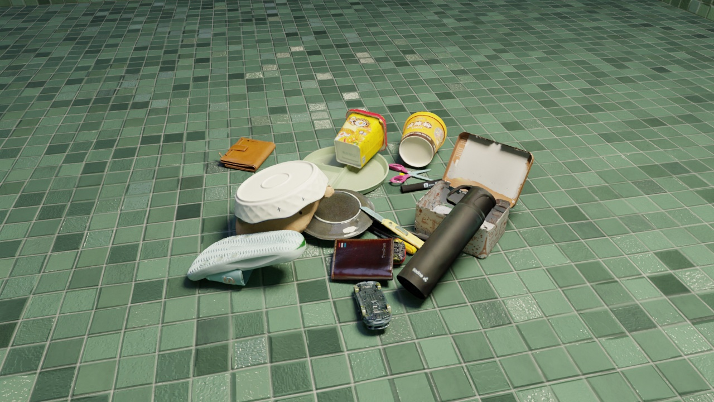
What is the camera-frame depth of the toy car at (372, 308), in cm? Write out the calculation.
Opposite edges: (366, 281), (381, 329)
True span across the line of sight ~ 9.3 cm
Span in pixels = sqrt((381 - 366)**2 + (329 - 281)**2) = 50 px
Focal length ~ 510 px
Distance = focal length * true span / span in pixels = 510 * 9.3 / 50 = 94.9 cm
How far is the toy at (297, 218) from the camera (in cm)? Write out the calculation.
Opposite edges: (235, 229), (333, 193)
True span across the line of sight ~ 22.1 cm
Span in pixels = sqrt((333 - 235)**2 + (229 - 193)**2) = 104 px
Distance = focal length * true span / span in pixels = 510 * 22.1 / 104 = 108.4 cm
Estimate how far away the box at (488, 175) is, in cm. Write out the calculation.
Opposite edges: (509, 145), (463, 252)
True span across the line of sight ~ 25.7 cm
Span in pixels = sqrt((509 - 463)**2 + (252 - 145)**2) = 116 px
Distance = focal length * true span / span in pixels = 510 * 25.7 / 116 = 113.0 cm
